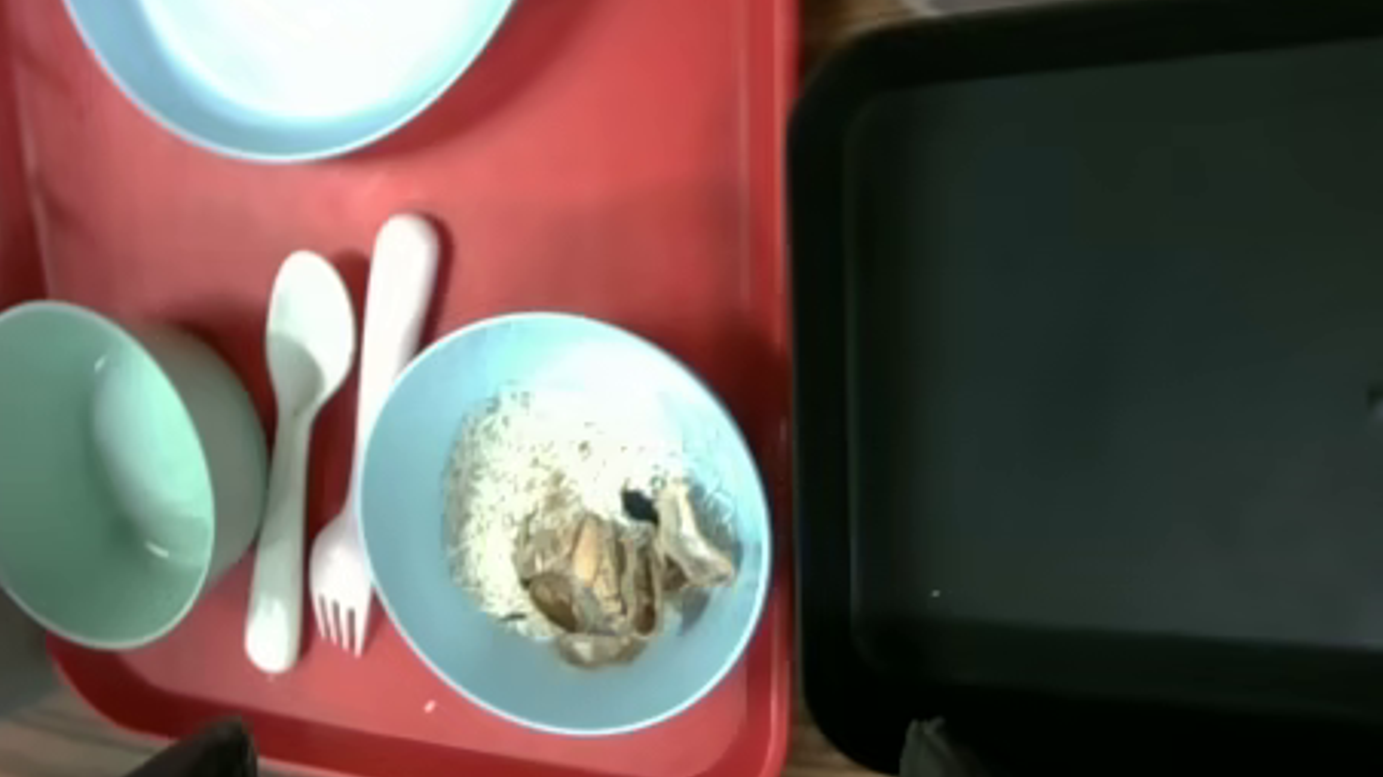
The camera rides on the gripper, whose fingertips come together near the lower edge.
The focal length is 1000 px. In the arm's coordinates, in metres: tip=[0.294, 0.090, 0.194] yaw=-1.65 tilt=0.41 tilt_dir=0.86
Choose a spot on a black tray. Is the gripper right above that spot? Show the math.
Black tray: at (1179, 215)
Going straight down, the gripper lands at: (804, 413)
Gap right in the picture ≈ 0.085 m
Gap up in the picture ≈ 0.051 m
Picture right, in the arm's axes = (cos(yaw), sin(yaw)) = (cos(-1.65), sin(-1.65)) = (-0.079, -0.997)
Picture up, in the arm's axes = (-sin(yaw), cos(yaw)) = (0.997, -0.079)
Move = gap right × picture right + gap up × picture up = 0.085 × (-0.079, -0.997) + 0.051 × (0.997, -0.079) = (0.044, -0.089) m
Target = tip + move = (0.294, 0.090) + (0.044, -0.089) = (0.338, 0.001) m
Distance to move = √(0.044² + (-0.089)²) = 0.099 m
Lined up (within 0.02 m)? 0.099 ≥ 0.02, so no
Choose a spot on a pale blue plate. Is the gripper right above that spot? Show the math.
Pale blue plate: at (533, 353)
Going straight down, the gripper lands at: (804, 413)
Gap right in the picture ≈ -0.074 m
Gap up in the picture ≈ 0.012 m
Picture right, in the arm's axes = (cos(yaw), sin(yaw)) = (cos(-1.65), sin(-1.65)) = (-0.079, -0.997)
Picture up, in the arm's axes = (-sin(yaw), cos(yaw)) = (0.997, -0.079)
Move = gap right × picture right + gap up × picture up = -0.074 × (-0.079, -0.997) + 0.012 × (0.997, -0.079) = (0.018, 0.073) m
Target = tip + move = (0.294, 0.090) + (0.018, 0.073) = (0.312, 0.163) m
Distance to move = √(0.018² + 0.073²) = 0.075 m
Lined up (within 0.02 m)? 0.075 ≥ 0.02, so no
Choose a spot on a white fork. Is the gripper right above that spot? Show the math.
White fork: at (405, 246)
Going straight down, the gripper lands at: (804, 413)
Gap right in the picture ≈ -0.128 m
Gap up in the picture ≈ 0.040 m
Picture right, in the arm's axes = (cos(yaw), sin(yaw)) = (cos(-1.65), sin(-1.65)) = (-0.079, -0.997)
Picture up, in the arm's axes = (-sin(yaw), cos(yaw)) = (0.997, -0.079)
Move = gap right × picture right + gap up × picture up = -0.128 × (-0.079, -0.997) + 0.040 × (0.997, -0.079) = (0.050, 0.124) m
Target = tip + move = (0.294, 0.090) + (0.050, 0.124) = (0.344, 0.214) m
Distance to move = √(0.050² + 0.124²) = 0.134 m
Lined up (within 0.02 m)? 0.134 ≥ 0.02, so no
